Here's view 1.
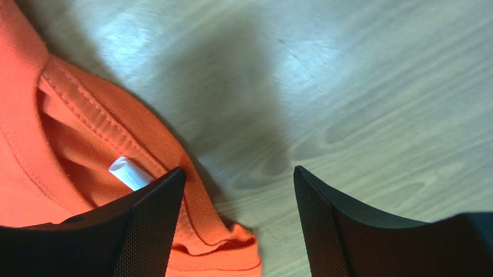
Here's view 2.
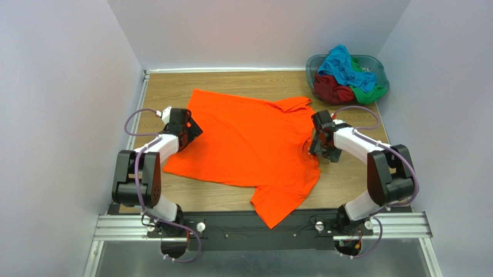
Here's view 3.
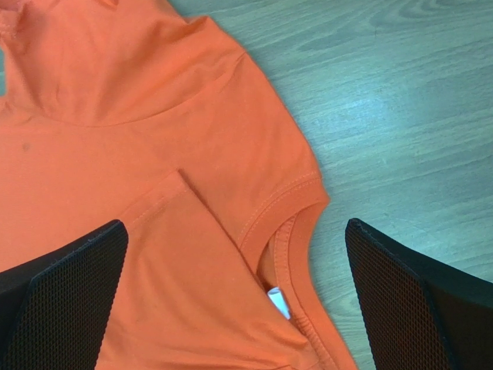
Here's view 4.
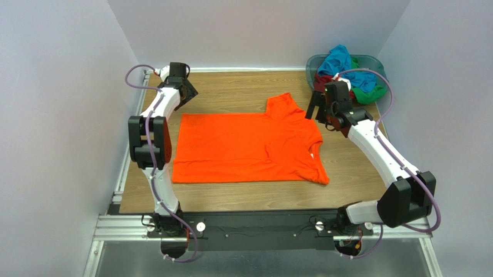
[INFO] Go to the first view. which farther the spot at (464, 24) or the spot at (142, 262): The spot at (464, 24).
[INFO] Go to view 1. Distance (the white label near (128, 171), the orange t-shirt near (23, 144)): 56 millimetres.
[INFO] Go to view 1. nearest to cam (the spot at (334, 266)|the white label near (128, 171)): The spot at (334, 266).
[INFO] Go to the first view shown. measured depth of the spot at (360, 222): 67 millimetres.
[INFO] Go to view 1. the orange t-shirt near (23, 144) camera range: 132 millimetres.
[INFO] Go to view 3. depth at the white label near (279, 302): 321 millimetres.
